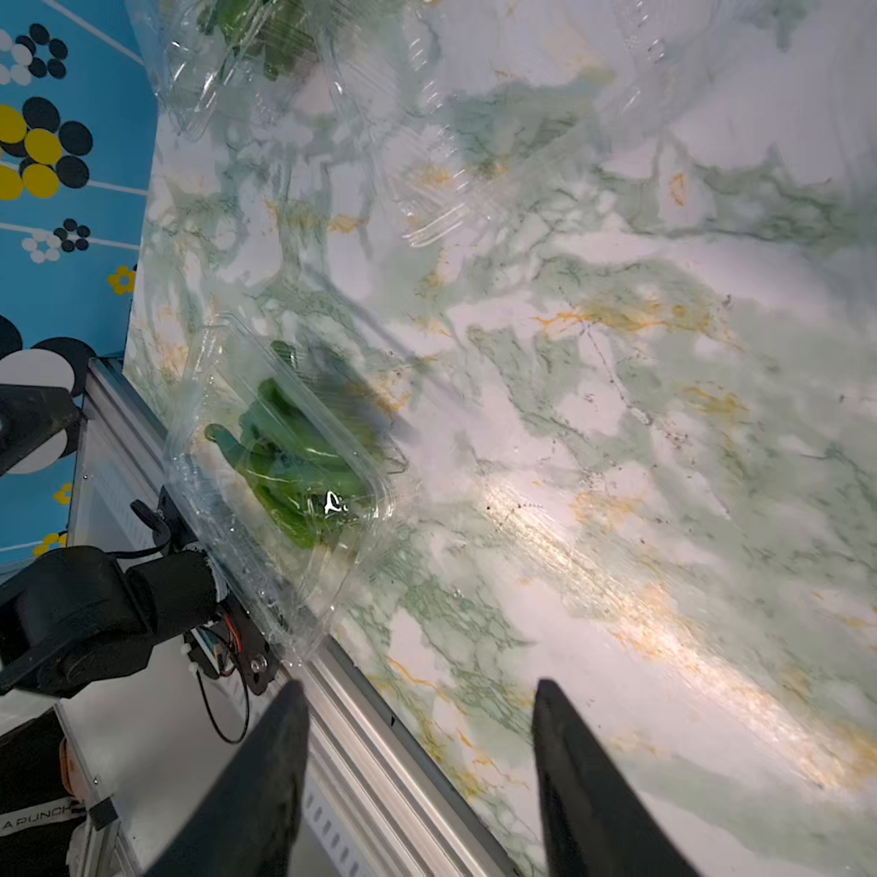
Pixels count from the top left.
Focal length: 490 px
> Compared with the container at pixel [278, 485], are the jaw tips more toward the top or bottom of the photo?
bottom
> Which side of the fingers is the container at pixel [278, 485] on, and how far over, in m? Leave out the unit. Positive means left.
0.082
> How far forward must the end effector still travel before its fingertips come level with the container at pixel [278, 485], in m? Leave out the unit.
0.210
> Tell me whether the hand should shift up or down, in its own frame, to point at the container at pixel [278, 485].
down
